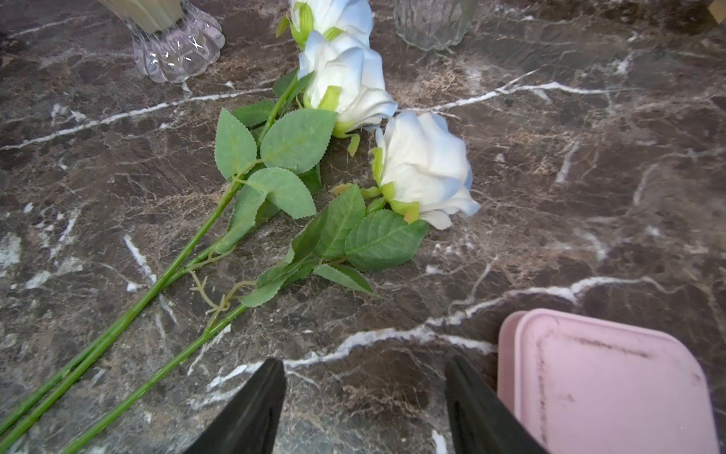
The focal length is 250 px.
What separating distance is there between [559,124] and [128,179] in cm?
37.5

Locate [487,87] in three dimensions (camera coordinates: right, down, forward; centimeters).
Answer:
(11.6, -12.0, 23.3)

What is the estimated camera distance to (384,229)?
0.559 ft

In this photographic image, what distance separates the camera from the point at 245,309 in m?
0.179

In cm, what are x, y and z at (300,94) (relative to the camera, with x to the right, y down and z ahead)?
(-4.5, -9.5, 19.5)

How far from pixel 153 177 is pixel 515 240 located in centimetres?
30.0

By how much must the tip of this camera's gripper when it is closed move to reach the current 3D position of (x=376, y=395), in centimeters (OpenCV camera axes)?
(1.0, 4.7, 6.2)

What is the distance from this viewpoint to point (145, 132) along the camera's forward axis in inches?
9.43

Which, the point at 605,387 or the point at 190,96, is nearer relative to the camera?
the point at 605,387

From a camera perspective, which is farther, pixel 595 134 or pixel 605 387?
pixel 595 134

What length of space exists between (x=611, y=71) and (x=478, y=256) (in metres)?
0.215

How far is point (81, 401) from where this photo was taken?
16.6 centimetres

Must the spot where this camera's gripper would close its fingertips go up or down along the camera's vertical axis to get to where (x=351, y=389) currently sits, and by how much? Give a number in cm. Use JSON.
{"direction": "down", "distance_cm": 4.4}

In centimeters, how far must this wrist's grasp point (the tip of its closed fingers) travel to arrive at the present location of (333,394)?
8.1

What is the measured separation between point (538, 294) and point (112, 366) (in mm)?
293

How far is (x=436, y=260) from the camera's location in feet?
0.600

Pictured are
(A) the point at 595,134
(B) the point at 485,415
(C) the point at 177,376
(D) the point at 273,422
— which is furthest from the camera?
(A) the point at 595,134

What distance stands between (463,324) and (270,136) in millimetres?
184

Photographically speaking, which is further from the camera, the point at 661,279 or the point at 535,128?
the point at 535,128

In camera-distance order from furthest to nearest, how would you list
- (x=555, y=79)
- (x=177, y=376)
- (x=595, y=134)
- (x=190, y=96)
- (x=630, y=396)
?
(x=190, y=96) > (x=555, y=79) > (x=595, y=134) > (x=177, y=376) > (x=630, y=396)

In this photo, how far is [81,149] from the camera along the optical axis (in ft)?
0.780

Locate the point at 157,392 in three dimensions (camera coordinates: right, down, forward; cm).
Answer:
(-13.2, 10.0, 16.6)

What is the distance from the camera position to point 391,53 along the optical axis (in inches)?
10.02

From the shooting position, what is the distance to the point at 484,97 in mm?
230

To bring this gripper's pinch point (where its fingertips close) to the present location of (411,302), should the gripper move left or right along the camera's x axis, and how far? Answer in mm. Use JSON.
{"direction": "right", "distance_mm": 34}

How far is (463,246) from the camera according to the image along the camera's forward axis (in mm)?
185

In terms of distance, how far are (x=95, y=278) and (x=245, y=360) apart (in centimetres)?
13.7
